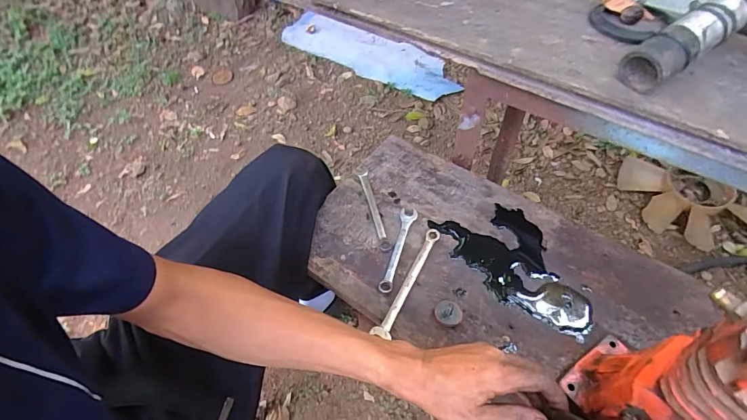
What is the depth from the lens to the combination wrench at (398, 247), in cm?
54.4
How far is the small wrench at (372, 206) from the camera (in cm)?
58.6
